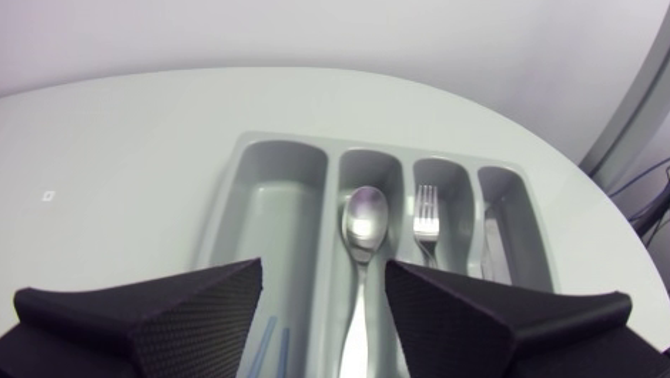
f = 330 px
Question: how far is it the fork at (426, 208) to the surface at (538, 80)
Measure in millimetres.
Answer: around 456 millimetres

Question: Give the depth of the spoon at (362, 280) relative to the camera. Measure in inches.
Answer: around 10.4 inches

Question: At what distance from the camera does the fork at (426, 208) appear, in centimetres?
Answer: around 30.1 centimetres

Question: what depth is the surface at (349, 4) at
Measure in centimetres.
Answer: around 42.6 centimetres

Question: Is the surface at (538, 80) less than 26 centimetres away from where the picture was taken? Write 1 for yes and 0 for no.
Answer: 0

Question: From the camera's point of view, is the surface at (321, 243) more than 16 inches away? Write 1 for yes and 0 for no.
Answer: 0

